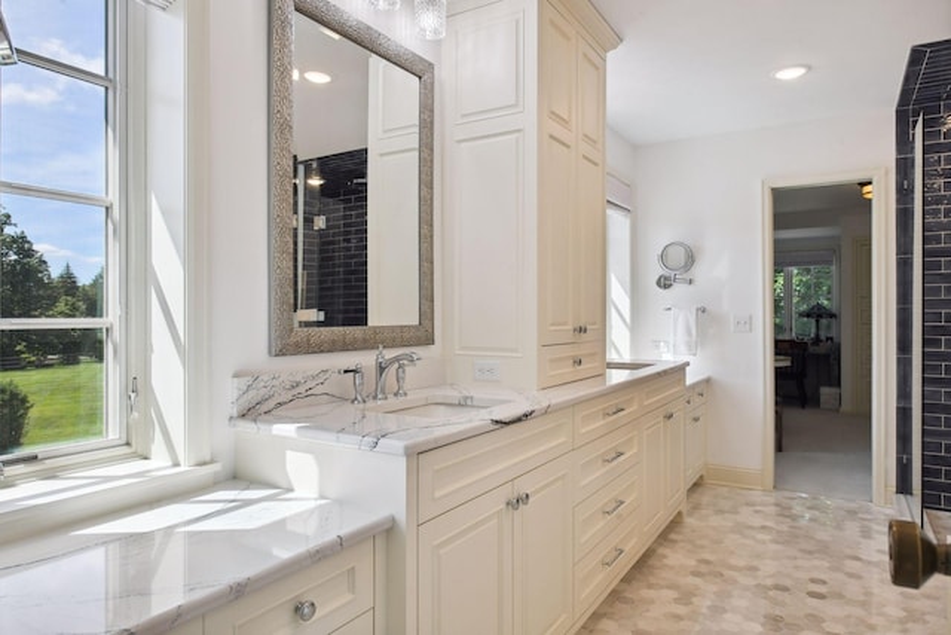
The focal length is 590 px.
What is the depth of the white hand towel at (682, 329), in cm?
420.7
